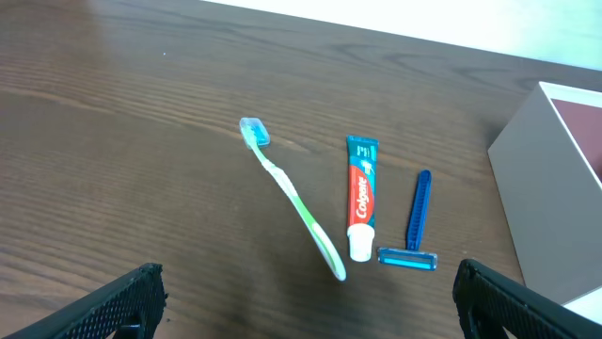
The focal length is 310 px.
how far left or right do the fingers have to go to be in line with the toothbrush at (256, 136)
A: right: 1.9 inches
B: left: 1.9 inches
B

The blue plastic razor sits on which side of the fingers, left or right?
A: right
B: left
A

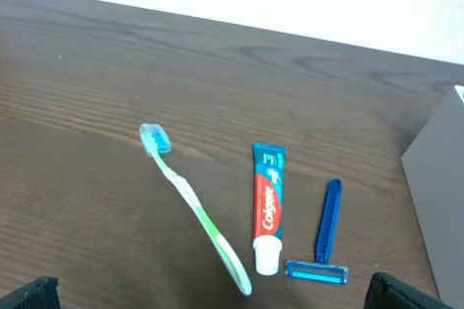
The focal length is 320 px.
how far left or right do the fingers have to go to be in line with the toothpaste tube at (269, 154)
A: right: 2.4 inches
B: left: 2.4 inches
A

The toothbrush at (155, 138) sits on which side of the fingers, left or right?
A: right
B: left
B

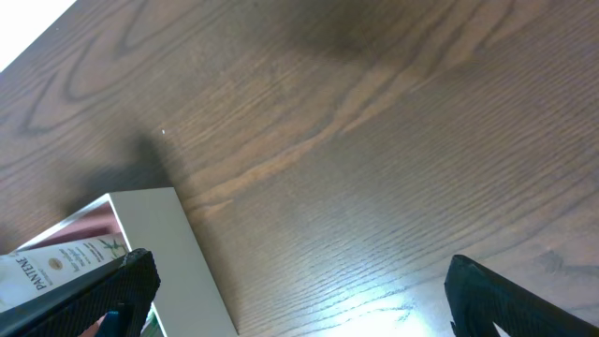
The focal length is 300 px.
how far left or right do the fingers have to go to be in line with the white tube
A: right: 7.9 inches
B: left: 7.9 inches
B

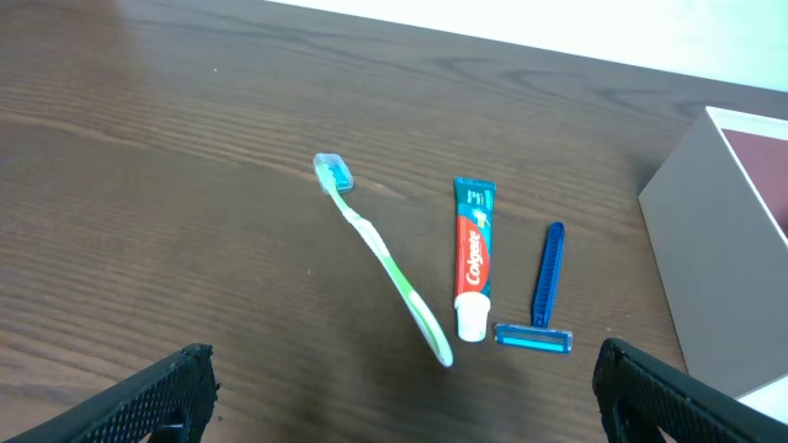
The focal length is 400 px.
how far left or right do the fingers have to go to be in line with the blue plastic razor
A: right: 3.3 inches
B: left: 3.3 inches
A

